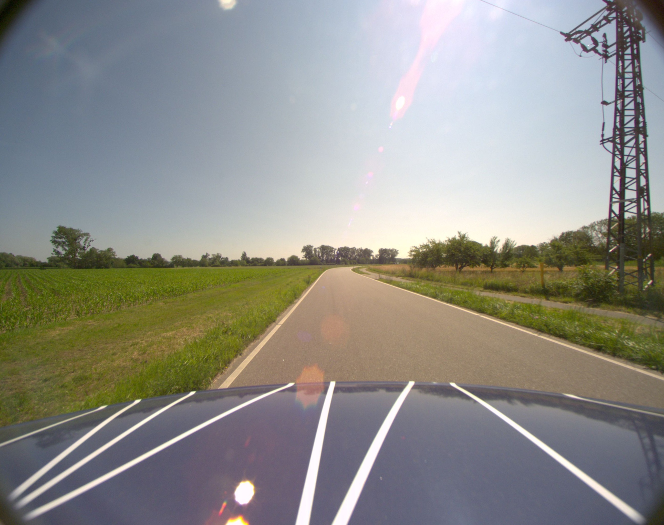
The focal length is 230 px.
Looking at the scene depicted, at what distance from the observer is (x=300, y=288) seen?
13.7m

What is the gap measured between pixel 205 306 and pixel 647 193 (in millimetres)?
21352

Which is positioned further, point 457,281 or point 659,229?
point 659,229

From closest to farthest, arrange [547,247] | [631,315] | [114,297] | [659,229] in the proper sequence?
[631,315] < [114,297] < [547,247] < [659,229]

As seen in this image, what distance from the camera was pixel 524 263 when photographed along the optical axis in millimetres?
31696

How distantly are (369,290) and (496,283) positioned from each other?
850 centimetres

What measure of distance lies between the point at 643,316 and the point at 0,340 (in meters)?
20.8

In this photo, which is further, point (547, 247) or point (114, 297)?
point (547, 247)

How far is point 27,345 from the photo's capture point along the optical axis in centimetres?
683

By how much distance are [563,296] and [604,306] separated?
1.81 metres

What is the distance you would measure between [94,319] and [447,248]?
35.1 m

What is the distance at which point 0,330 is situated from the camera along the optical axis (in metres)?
8.40

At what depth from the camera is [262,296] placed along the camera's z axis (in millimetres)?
17449

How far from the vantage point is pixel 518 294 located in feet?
42.9

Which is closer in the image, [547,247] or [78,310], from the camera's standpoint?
[78,310]

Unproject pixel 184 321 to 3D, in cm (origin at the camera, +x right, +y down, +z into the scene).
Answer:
(-646, 244, 1013)

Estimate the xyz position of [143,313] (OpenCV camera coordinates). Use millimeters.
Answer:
(-9185, 2333, 11298)

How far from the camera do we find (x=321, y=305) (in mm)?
9385

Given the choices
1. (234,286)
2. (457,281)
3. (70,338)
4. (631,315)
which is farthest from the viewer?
(234,286)

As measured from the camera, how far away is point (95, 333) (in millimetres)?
8115

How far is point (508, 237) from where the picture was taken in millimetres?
30558

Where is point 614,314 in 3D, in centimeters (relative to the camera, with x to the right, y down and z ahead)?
(1064, 188, 882)

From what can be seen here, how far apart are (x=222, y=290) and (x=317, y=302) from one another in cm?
1370
